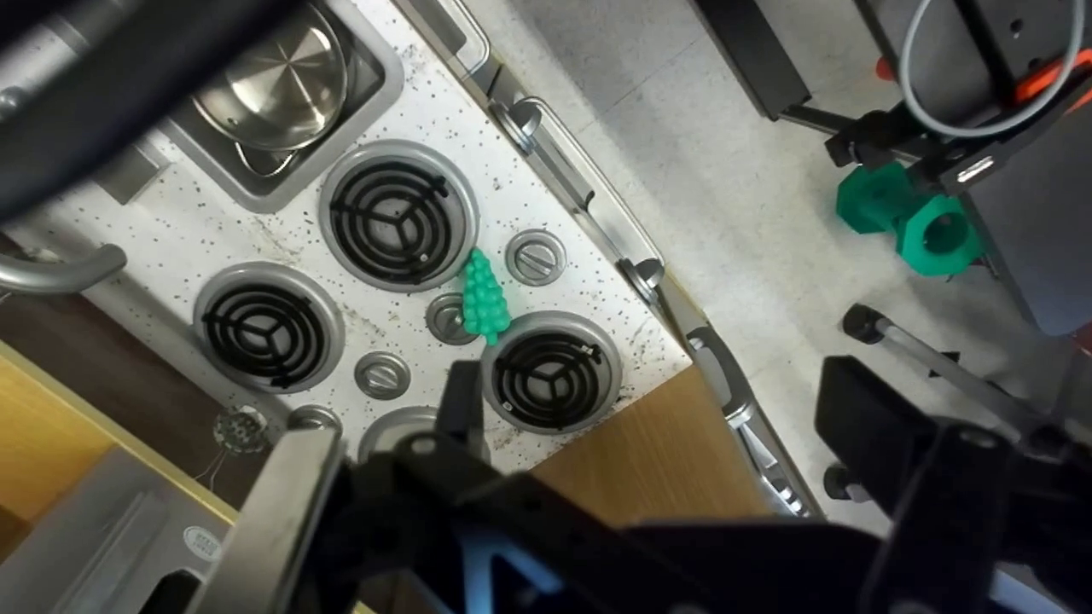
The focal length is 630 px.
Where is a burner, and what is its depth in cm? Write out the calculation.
Pixel: (396, 211)
Opposite edges: (320, 216), (476, 216)
Size in the image = 476 − 320 = 156 px
Real size ≈ 13.1 cm
Depth = focal length × real size ÷ size in the image = 630 × 13.1 ÷ 156 = 52.9 cm
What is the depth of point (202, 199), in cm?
52.9
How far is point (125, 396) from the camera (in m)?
0.535
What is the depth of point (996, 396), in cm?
116.6
